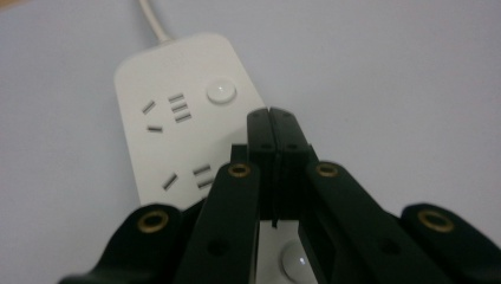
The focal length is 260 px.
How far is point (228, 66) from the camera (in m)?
0.14
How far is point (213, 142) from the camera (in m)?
0.12
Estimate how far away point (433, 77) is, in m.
0.17
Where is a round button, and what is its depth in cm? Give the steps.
Location: (221, 90)
Endpoints: (207, 91), (235, 91)
Apparent size = 235 - 207 = 28 px
True size ≈ 1.4 cm
Distance from the camera = focal length · true size / apparent size = 260 · 1.4 / 28 = 13.0 cm
